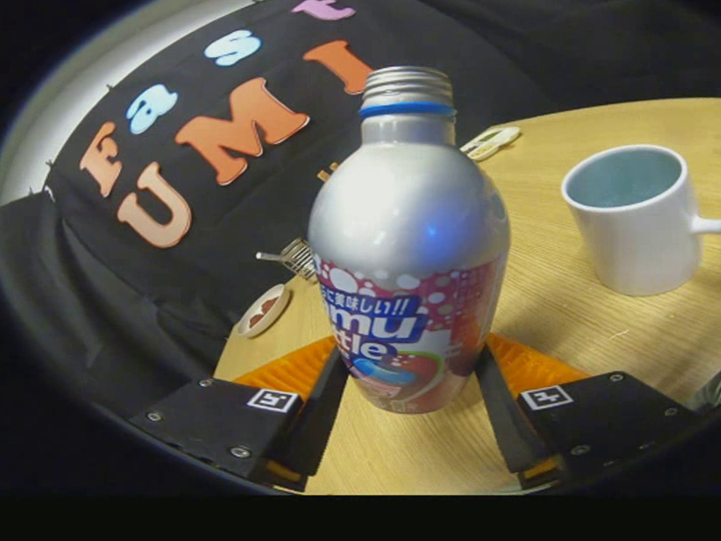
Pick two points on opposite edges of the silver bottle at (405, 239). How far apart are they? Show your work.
True size ≈ 6.1 cm
Endpoints: (316, 265), (506, 211)
Size in the image = √((506 - 316)² + (265 - 211)²) = 198 px
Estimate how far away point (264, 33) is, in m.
0.502
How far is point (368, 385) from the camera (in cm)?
11.2
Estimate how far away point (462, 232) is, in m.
0.077
